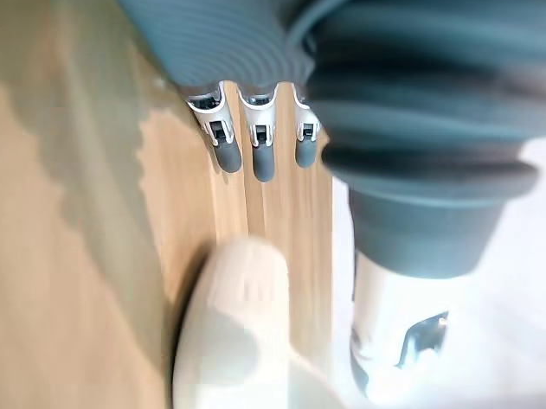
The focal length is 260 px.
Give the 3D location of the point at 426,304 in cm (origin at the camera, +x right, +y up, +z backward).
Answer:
(4.2, -2.7, -6.9)

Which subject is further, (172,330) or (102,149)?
(172,330)

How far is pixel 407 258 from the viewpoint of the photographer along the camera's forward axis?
0.062m

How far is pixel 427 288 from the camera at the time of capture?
0.065 meters

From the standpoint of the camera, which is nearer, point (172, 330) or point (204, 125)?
point (172, 330)

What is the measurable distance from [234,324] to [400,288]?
0.049 metres

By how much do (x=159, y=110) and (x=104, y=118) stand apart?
2.3cm

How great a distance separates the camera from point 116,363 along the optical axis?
0.061m

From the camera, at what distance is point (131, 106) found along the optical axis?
64 mm

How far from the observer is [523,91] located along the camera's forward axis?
0.157 feet

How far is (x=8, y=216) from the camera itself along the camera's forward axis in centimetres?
3.7

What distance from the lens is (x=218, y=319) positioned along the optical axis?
80mm

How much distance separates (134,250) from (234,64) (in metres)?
0.054

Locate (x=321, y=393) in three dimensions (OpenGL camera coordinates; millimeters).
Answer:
(17, -67, -90)

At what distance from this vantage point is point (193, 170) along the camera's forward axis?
0.102 metres

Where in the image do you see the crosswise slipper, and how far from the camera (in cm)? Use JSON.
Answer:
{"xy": [238, 341], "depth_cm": 7.6}

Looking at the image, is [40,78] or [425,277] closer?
[40,78]

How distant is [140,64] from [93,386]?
0.240 ft
